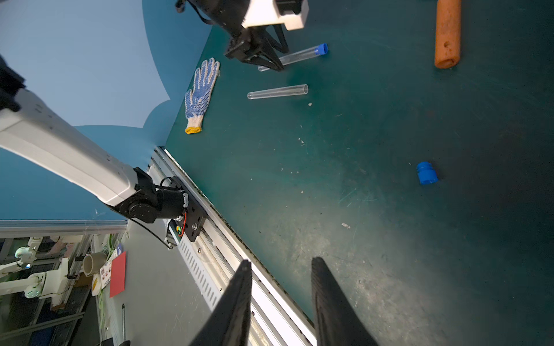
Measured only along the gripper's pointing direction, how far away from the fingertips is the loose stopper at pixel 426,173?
~12.0cm
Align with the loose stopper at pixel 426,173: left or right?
right
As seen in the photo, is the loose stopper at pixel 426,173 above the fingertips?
yes
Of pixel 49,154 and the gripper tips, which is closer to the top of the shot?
pixel 49,154
